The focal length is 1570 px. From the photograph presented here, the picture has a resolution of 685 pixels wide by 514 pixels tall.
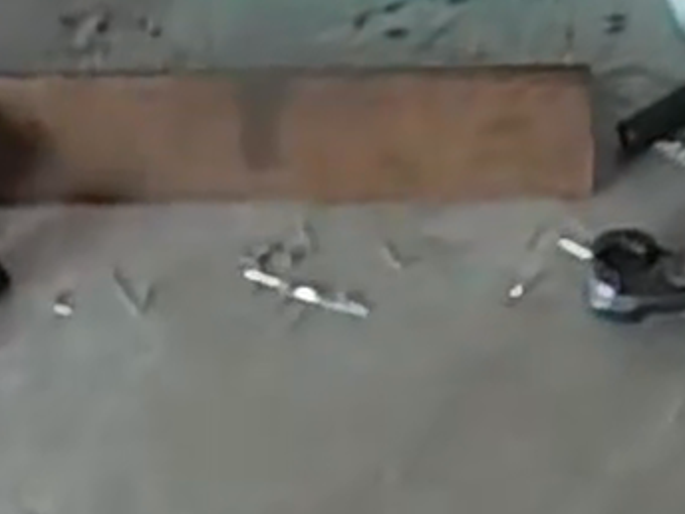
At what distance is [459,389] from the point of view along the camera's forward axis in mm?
407

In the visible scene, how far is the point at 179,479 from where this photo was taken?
15.69 inches

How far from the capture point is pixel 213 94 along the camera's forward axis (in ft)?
1.467

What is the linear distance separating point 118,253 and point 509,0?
14.9cm

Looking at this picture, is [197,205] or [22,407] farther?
[197,205]

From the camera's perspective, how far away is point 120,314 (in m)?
0.432

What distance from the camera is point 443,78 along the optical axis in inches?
17.32

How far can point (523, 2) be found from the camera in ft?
1.618

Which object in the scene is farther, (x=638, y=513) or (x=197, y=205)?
(x=197, y=205)

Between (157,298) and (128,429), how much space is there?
0.138 feet

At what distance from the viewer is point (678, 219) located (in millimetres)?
434

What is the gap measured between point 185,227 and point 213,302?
0.033m

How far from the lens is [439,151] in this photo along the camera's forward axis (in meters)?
0.440

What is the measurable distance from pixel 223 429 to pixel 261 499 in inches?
0.88

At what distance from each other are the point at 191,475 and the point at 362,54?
152mm

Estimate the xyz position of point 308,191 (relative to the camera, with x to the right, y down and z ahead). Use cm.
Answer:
(-1.0, -1.9, 44.8)

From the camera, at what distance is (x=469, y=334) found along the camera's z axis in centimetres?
41.7

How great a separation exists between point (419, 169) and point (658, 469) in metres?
0.109

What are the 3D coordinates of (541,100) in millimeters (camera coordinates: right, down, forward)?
(56, -44, 437)

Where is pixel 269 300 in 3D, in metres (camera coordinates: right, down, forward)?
(-0.020, 0.012, 0.430)
